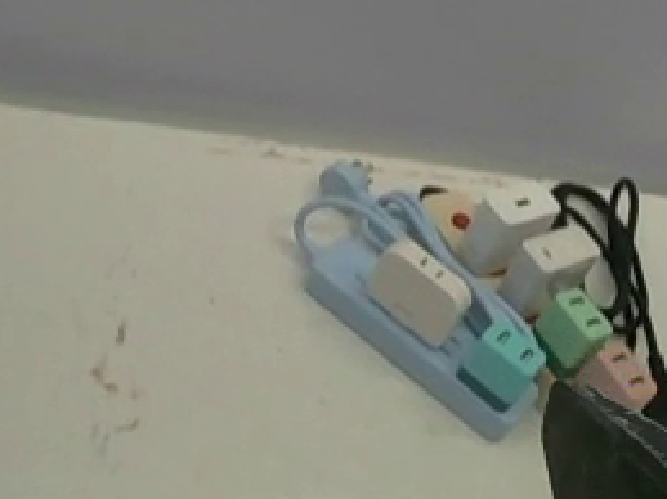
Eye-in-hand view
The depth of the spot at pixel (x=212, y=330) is 66 centimetres.
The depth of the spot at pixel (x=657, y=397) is 69 centimetres.
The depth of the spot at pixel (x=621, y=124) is 87 centimetres.
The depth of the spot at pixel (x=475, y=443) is 66 centimetres.
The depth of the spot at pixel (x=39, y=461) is 57 centimetres.
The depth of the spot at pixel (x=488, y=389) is 64 centimetres.
